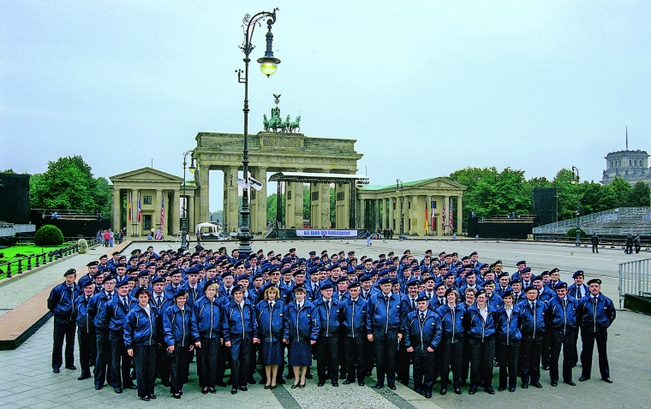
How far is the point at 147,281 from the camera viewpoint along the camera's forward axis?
34.0 feet

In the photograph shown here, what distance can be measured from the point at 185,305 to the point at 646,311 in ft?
42.6

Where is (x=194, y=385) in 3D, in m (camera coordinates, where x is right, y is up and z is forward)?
(-2.19, -3.01, 8.80)

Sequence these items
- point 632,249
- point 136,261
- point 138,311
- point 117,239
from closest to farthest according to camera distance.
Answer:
point 138,311 → point 136,261 → point 632,249 → point 117,239

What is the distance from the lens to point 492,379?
9.48 meters

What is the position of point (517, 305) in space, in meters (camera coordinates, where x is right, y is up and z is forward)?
(3.24, -1.71, 8.93)

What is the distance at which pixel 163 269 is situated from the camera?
12.5 m

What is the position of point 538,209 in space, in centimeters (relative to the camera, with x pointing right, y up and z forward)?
(2814, -62, 7000)

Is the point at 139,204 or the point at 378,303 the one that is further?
the point at 139,204

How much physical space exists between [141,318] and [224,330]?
1.29m

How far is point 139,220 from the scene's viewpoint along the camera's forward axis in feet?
217

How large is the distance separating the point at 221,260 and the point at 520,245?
45404mm

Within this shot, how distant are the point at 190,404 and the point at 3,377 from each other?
3610mm

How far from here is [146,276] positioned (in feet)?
33.5

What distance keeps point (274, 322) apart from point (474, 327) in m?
3.27

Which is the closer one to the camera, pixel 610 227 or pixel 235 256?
pixel 235 256

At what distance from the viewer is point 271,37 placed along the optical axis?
56.3 feet

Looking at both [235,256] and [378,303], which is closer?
[378,303]

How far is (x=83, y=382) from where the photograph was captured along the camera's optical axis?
8750 mm

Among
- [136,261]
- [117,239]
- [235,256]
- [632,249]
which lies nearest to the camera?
[136,261]

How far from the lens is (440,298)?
9.32 metres

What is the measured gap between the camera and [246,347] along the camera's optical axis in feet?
28.1

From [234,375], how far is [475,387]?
12.7ft
